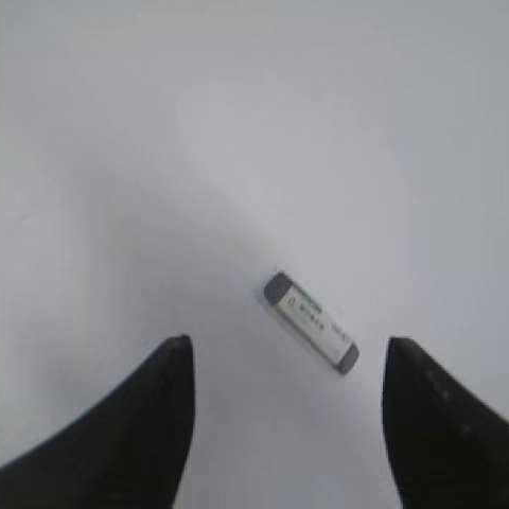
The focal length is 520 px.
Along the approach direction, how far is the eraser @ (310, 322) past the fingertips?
136 mm.
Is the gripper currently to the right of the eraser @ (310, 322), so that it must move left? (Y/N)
N.
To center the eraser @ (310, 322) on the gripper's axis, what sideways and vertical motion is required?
14 mm right and 63 mm down.
